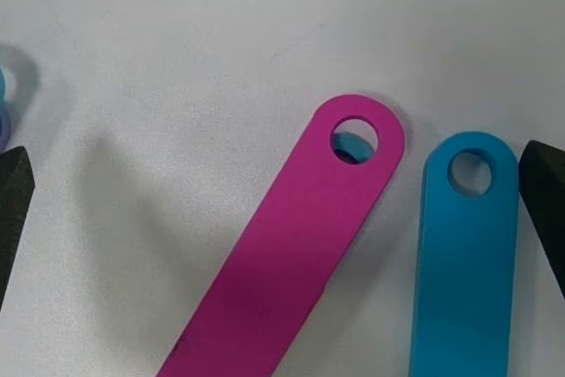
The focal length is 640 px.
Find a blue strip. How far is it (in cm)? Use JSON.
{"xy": [460, 302], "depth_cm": 12.5}
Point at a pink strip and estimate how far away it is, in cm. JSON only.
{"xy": [242, 314], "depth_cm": 12.8}
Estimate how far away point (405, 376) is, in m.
0.132
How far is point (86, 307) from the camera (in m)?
0.146
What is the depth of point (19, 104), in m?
0.152
